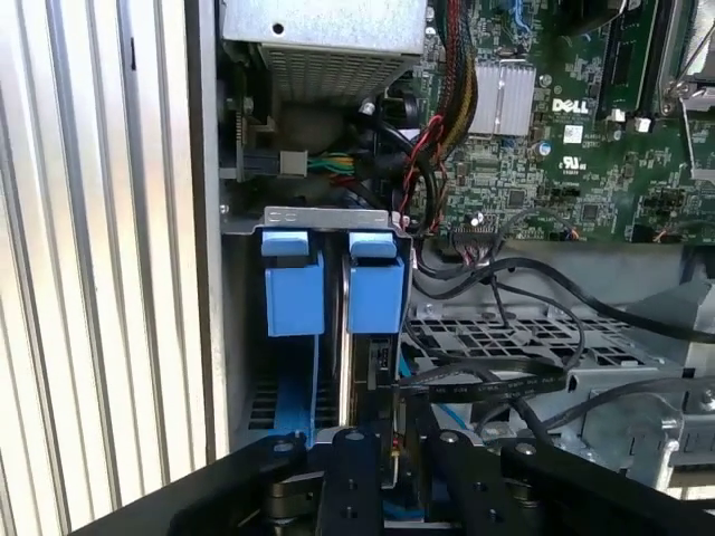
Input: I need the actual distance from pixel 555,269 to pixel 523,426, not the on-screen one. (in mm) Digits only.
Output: 138
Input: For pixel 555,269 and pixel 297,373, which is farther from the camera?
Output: pixel 555,269
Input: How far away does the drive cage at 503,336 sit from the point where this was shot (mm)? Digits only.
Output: 298
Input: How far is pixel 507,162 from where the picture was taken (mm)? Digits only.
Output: 299
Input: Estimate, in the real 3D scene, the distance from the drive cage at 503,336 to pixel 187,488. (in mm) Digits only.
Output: 253
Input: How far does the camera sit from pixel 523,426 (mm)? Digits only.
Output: 253
